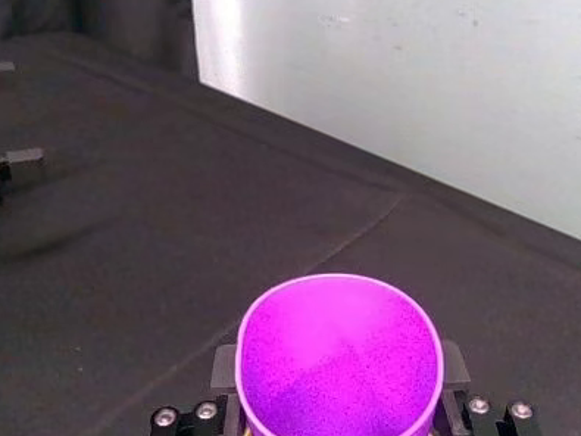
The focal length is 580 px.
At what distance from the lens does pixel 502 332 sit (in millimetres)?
333

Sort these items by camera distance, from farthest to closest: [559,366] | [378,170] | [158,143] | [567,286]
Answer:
[158,143], [378,170], [567,286], [559,366]

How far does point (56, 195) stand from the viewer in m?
0.45

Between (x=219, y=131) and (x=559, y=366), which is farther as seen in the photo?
(x=219, y=131)

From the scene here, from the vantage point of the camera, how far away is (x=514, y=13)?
2.081ft

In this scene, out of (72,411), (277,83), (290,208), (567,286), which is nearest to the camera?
(72,411)

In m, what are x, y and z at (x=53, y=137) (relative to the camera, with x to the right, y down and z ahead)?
(-0.216, -0.073, 0.535)

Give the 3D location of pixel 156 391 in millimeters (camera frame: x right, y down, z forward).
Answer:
(-70, 90, 299)

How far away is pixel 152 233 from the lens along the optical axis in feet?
1.36

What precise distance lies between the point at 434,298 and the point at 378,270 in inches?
1.64

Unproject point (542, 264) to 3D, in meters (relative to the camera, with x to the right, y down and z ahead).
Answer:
(0.168, 0.031, 0.383)

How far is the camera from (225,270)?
379mm

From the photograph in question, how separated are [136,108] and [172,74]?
0.310 ft

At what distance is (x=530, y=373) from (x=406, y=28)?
1.764 feet

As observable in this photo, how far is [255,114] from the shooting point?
1.879 feet

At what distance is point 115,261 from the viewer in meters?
0.39

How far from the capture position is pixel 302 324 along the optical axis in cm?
18.9

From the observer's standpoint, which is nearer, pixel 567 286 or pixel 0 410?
pixel 0 410

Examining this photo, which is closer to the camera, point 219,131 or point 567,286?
point 567,286

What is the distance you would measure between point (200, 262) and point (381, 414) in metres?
0.21

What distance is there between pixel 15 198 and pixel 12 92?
0.726 ft

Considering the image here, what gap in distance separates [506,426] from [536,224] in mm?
297

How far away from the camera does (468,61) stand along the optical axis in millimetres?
695
